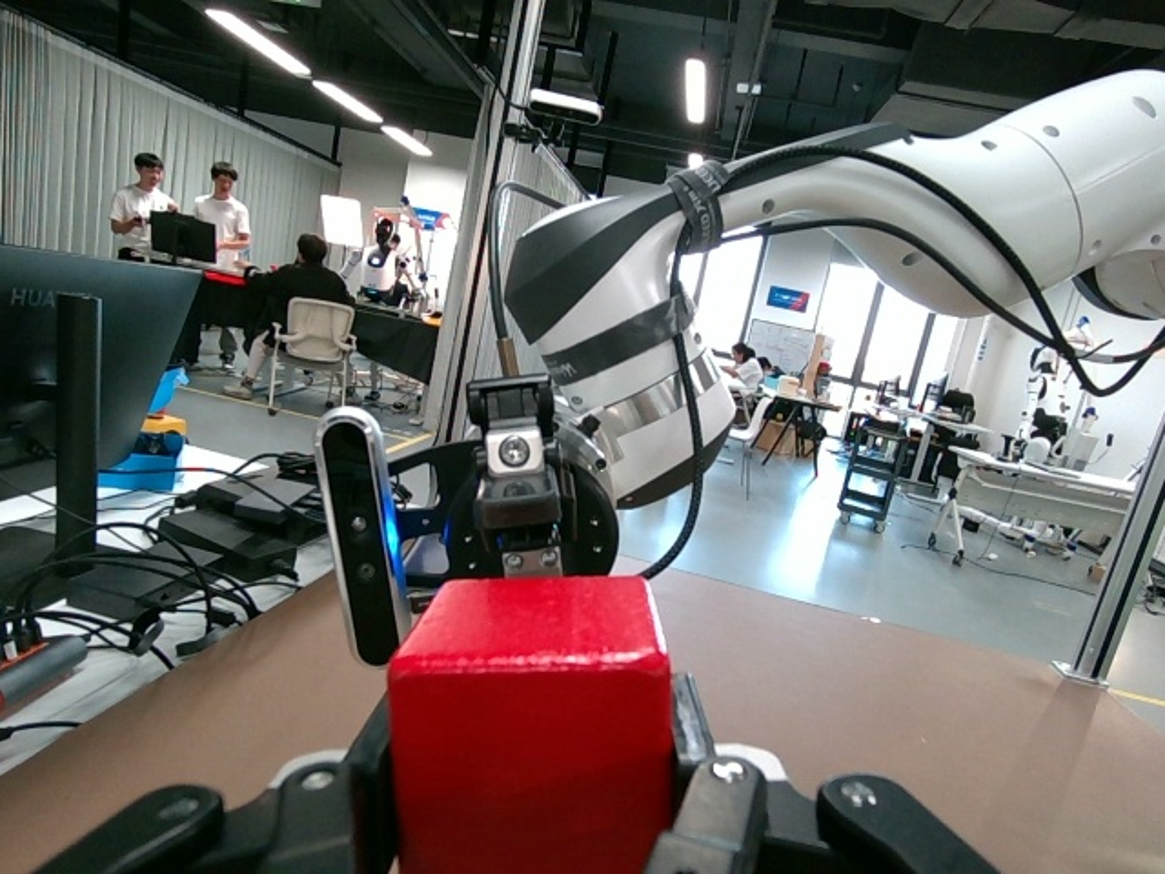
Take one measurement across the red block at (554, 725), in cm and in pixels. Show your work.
Actual span ≈ 5.1 cm
Opposite edges: (390, 725), (672, 725)
Span in pixels = 672 − 390 = 282 px
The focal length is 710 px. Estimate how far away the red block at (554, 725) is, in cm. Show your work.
Distance from the camera = focal length × actual span ÷ span in pixels = 710 × 5.1 ÷ 282 = 12.8 cm
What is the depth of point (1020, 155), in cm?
41.0
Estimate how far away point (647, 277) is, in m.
0.39
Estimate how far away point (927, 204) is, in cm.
40.4
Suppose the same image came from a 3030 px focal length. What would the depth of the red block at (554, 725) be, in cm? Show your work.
Distance from the camera = focal length × actual span ÷ span in pixels = 3030 × 5.1 ÷ 282 = 54.8 cm
